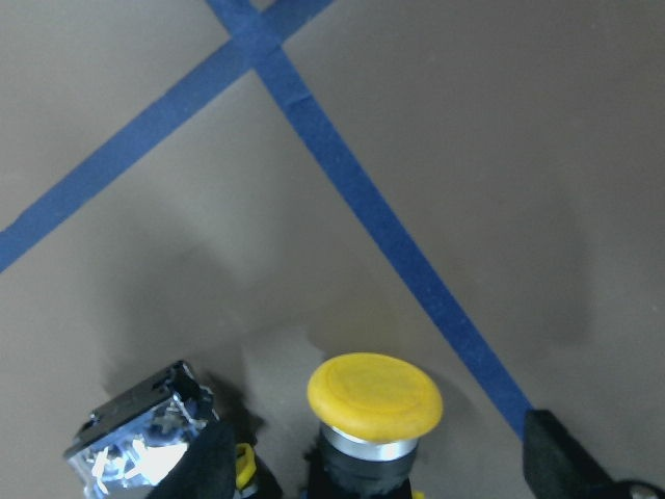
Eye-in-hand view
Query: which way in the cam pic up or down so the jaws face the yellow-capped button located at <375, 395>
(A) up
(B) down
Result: A
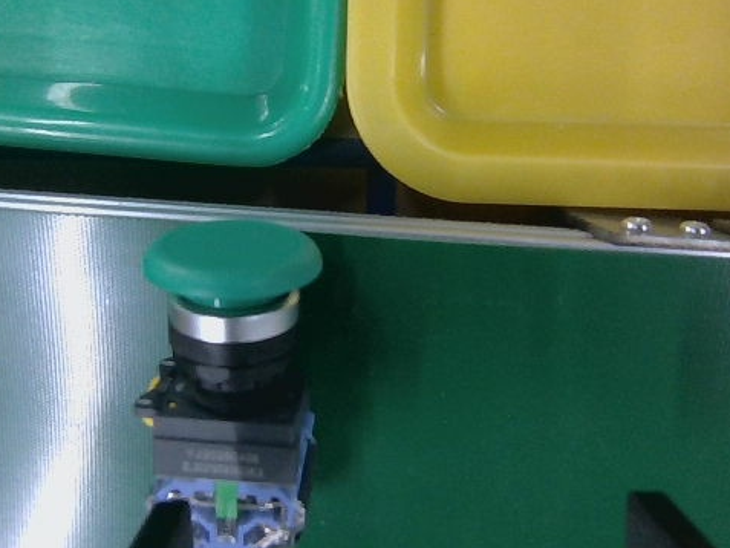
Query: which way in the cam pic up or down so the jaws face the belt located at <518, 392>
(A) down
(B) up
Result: B
